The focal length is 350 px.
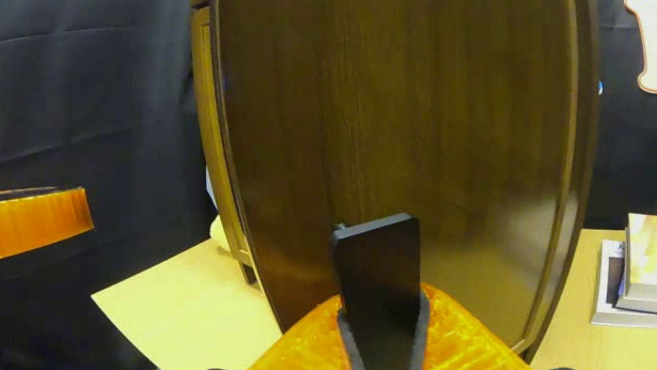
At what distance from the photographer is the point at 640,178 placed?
606 mm

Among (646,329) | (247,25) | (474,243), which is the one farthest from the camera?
(646,329)

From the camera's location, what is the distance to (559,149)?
22.0 centimetres

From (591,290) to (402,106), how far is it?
0.61 m

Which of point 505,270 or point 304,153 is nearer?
point 304,153

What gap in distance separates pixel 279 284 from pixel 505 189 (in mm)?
158

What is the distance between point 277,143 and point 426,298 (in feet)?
0.30

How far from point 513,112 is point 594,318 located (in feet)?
1.57

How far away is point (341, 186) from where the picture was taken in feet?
0.48

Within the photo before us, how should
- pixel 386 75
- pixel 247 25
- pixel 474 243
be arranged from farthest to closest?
pixel 474 243
pixel 386 75
pixel 247 25

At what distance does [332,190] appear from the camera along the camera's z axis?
5.74 inches

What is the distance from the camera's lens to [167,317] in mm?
578

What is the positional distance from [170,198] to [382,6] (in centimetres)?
117.2

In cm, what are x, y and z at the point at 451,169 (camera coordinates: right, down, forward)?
(6.6, -0.9, 17.6)

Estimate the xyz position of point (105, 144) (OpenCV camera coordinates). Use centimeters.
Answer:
(-79.6, -12.5, 101.0)

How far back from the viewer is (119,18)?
926mm

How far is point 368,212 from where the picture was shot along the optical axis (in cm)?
15.7

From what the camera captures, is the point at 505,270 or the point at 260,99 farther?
the point at 505,270

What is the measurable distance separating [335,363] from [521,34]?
221mm

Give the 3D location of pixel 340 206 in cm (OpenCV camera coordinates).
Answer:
(0.5, 1.1, 14.9)

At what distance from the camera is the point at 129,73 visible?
100.2 centimetres

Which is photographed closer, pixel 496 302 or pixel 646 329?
pixel 496 302

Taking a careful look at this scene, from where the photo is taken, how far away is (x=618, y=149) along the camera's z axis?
62.1cm
